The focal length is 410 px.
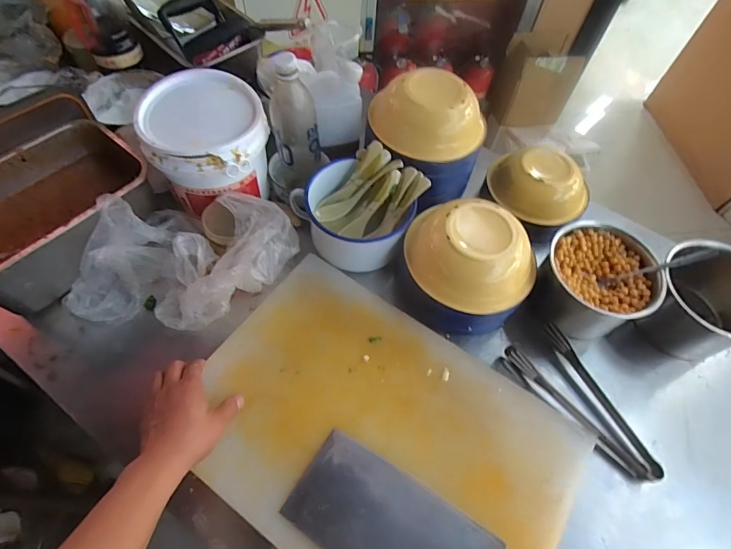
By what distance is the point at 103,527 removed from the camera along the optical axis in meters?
0.34

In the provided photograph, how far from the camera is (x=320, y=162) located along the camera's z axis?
2.150 feet

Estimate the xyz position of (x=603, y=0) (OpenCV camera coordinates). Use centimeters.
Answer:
(89.0, -102.3, 153.0)

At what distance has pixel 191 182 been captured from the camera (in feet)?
1.85

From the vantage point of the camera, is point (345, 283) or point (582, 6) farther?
point (582, 6)

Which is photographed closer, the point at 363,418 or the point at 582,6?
the point at 363,418

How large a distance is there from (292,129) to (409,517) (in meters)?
0.52

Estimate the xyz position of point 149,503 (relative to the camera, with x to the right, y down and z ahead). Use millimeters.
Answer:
(-192, 204, 365)

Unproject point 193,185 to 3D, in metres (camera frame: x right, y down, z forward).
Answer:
(-0.239, -0.124, 0.570)

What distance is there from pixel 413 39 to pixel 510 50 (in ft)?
1.28

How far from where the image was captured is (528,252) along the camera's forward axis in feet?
1.90

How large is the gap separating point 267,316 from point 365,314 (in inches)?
5.57

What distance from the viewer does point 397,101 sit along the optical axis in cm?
63.3

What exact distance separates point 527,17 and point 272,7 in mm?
1028

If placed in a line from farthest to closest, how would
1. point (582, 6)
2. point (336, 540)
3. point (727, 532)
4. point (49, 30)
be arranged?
1. point (582, 6)
2. point (49, 30)
3. point (727, 532)
4. point (336, 540)

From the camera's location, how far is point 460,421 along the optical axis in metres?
0.54

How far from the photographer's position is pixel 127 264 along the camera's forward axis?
0.57 m

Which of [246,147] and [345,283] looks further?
[345,283]

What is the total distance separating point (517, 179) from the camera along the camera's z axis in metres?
0.70

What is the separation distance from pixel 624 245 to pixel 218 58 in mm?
733

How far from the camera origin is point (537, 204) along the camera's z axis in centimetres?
69.6

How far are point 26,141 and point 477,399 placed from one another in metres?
0.74

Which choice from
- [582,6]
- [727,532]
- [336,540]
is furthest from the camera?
[582,6]
